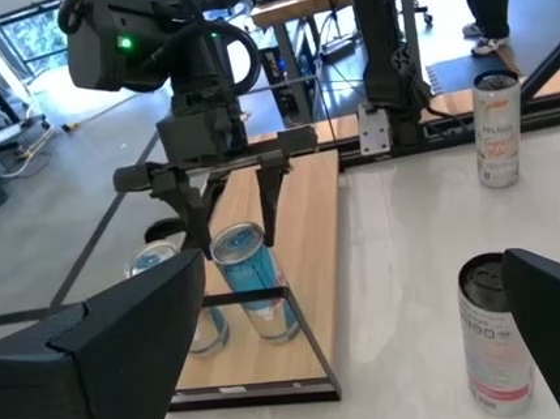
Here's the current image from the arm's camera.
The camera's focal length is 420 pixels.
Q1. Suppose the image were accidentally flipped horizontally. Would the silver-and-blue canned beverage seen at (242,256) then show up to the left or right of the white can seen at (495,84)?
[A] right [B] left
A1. [A] right

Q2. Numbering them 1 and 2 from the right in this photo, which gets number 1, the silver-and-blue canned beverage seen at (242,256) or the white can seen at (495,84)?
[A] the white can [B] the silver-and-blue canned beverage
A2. [A] the white can

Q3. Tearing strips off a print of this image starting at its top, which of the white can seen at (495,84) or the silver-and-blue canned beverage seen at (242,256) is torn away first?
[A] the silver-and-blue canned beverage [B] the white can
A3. [B] the white can

